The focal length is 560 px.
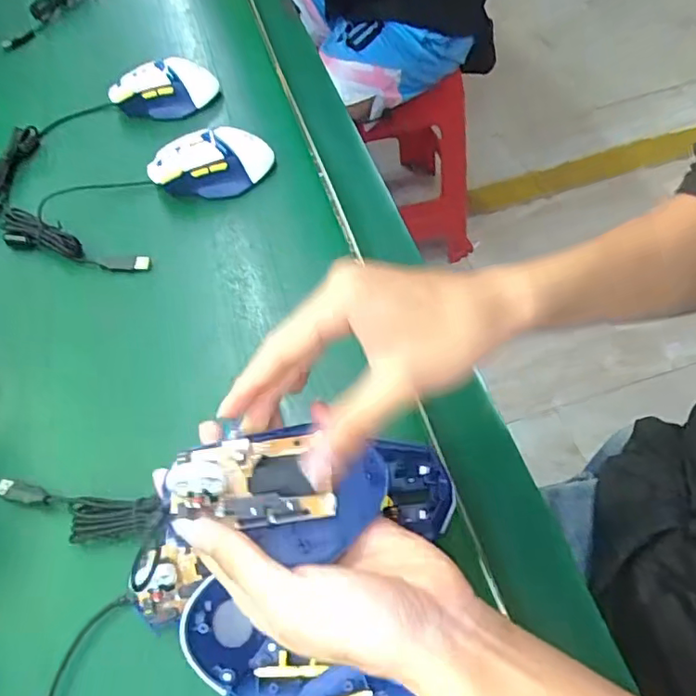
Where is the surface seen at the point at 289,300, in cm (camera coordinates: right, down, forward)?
(-5.1, -4.1, 48.5)

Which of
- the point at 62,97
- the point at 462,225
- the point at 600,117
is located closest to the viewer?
the point at 62,97

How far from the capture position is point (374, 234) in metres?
0.515

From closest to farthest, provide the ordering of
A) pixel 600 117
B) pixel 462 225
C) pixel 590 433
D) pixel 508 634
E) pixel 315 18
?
pixel 508 634 → pixel 315 18 → pixel 590 433 → pixel 462 225 → pixel 600 117

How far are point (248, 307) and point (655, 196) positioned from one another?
1.364 metres

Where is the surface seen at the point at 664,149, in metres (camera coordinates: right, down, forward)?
(0.911, -0.570, 1.615)

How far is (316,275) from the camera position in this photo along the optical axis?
50.8 centimetres

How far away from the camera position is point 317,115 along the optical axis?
2.009 feet

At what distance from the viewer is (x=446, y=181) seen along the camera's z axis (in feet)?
4.745

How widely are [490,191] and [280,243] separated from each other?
3.674 ft

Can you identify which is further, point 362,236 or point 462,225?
point 462,225

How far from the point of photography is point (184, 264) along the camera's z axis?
1.671 feet

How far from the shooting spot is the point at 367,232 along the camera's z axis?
0.517 meters

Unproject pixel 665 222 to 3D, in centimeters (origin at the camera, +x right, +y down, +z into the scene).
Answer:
(19.4, -7.7, 34.3)

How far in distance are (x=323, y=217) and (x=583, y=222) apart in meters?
1.066

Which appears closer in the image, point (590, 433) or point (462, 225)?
point (590, 433)

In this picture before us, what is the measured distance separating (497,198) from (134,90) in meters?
1.092

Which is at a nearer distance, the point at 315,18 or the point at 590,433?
the point at 315,18

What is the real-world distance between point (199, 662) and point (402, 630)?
0.136 m

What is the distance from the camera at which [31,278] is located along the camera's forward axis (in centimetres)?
51.5

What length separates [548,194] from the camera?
61.81 inches

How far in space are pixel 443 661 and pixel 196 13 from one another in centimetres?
81.8

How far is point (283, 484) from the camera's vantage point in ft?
0.929
